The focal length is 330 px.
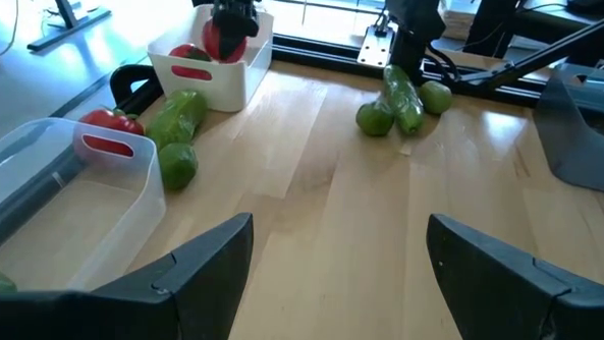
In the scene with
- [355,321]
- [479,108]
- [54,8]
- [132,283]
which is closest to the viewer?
[132,283]

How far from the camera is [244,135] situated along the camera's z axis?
0.46 m

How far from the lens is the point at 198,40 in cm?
56.4

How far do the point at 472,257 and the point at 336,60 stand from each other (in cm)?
55.1

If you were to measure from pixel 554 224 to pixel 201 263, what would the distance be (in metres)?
0.44

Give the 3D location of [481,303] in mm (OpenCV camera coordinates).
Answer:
(42, 31, 75)

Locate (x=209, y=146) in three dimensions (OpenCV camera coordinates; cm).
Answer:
(-12.1, -3.1, 43.7)

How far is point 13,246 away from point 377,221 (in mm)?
362

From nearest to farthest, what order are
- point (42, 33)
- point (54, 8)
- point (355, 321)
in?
point (355, 321)
point (42, 33)
point (54, 8)

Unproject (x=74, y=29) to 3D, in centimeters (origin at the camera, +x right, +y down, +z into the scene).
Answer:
(-175.6, -109.2, 259.0)

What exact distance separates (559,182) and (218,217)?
1.435ft

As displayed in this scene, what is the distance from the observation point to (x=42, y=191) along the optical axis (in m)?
0.35

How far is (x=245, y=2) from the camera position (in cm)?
40.9

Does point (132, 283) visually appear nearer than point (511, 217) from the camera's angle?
Yes

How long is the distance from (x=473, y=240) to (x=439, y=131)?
0.44m

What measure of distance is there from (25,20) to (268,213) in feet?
10.99

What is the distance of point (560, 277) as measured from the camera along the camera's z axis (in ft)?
0.20

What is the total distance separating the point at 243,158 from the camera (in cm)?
42.5

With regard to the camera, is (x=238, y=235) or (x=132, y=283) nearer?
(x=132, y=283)

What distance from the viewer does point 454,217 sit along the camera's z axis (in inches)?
14.71

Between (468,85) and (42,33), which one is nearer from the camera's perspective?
(468,85)

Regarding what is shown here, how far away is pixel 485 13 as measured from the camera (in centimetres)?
76.9

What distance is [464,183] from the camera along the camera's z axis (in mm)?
411
